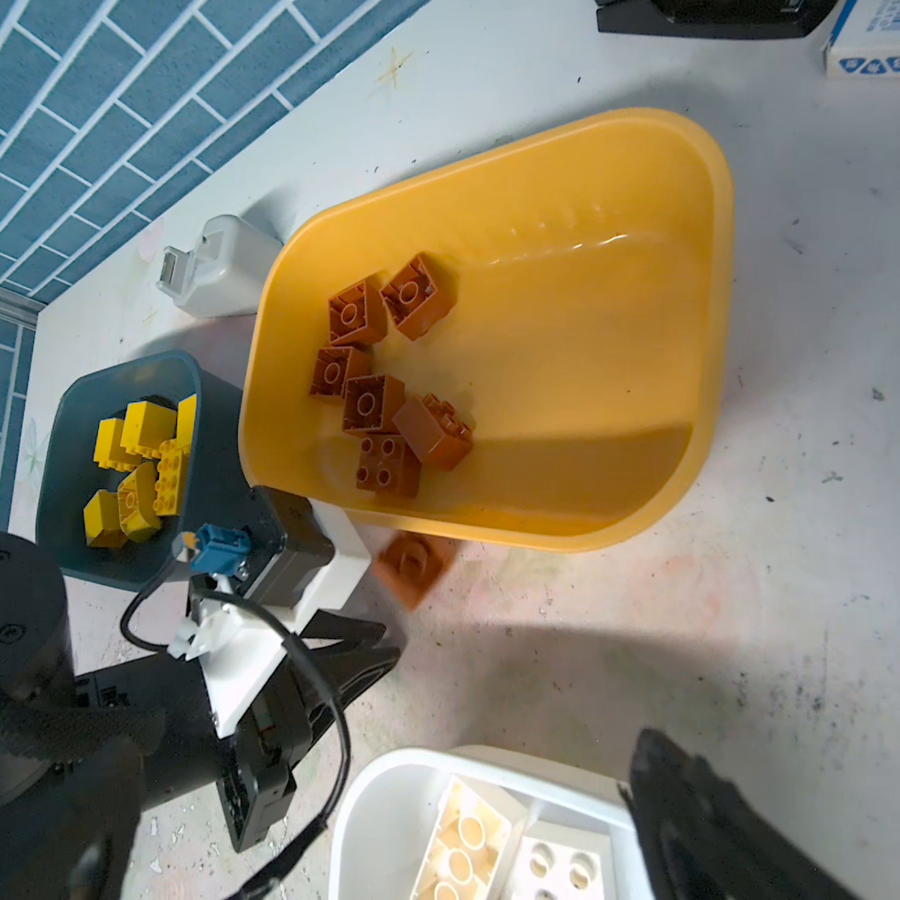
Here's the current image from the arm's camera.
To line the hand up with the yellow tub at <719, 312>, how far left or right, and how far up or down, in inches? No need to be exact. Answer in JSON. Use signs: + is right and down.
=> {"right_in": 5, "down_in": -2}
From the camera, how far is the yellow tub at <719, 312>, in inches? No need to be exact. Answer in JSON.
=> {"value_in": 7}
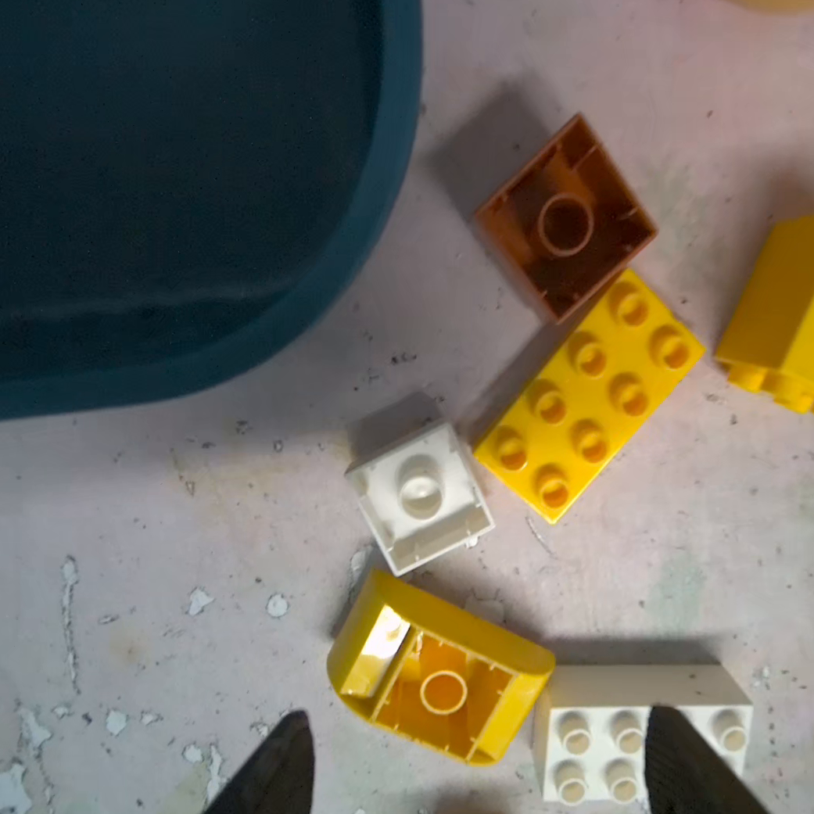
To line the hand up with the reddish-brown square at <562, 216>, how far left or right, and how far up or down, in inches? No need to be exact. Answer in JSON. Count right and down as positive.
=> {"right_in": 1, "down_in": -3}
From the camera, how far is the reddish-brown square at <562, 216>, in inches? No need to be exact. Answer in JSON.
=> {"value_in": 5}
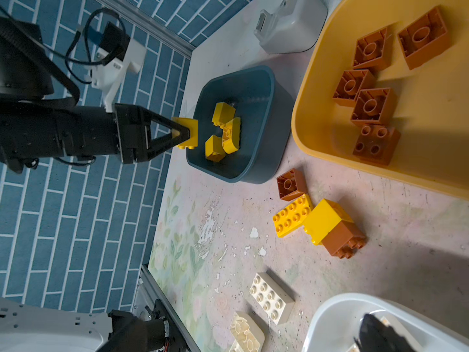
From the camera, how far is the joined yellow-and-brown block at <331, 223>, in inches? No need to be exact. Answer in JSON.
=> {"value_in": 9}
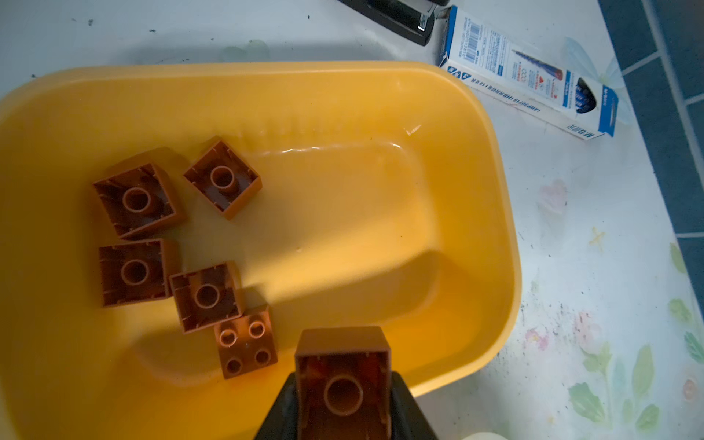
From the camera, how far is the yellow container at <380, 95>, in inches? No need to be exact. Answer in JSON.
=> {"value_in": 6}
